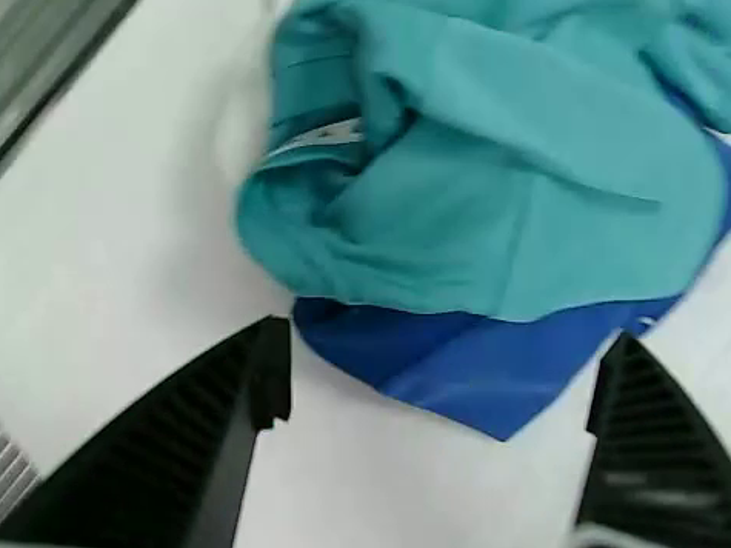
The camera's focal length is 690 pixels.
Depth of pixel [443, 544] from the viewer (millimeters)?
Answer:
It's about 300 millimeters away.
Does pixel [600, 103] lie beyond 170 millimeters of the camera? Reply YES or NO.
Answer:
YES
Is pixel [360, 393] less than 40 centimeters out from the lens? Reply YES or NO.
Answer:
YES
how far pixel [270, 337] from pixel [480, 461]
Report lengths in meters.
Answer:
Best guess: 0.204 meters.
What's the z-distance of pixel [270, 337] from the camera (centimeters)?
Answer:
I'd estimate 12.5 centimeters.
